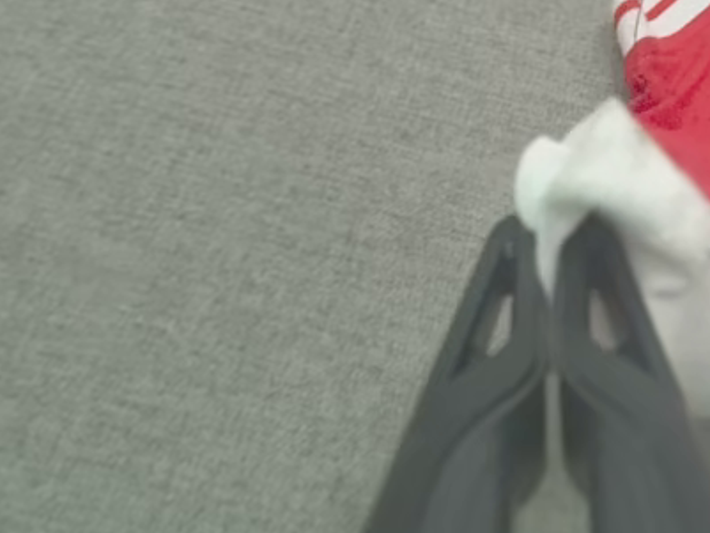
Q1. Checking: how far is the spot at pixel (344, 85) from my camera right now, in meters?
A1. About 0.223 meters

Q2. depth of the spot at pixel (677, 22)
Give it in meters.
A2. About 0.235 meters

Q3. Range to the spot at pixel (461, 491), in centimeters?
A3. About 7.0 centimeters

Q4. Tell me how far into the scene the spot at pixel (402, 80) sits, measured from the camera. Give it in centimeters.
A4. About 22.4 centimeters

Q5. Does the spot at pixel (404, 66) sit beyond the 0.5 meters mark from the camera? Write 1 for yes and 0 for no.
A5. 0

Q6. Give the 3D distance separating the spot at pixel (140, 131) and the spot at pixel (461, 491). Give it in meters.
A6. About 0.162 meters

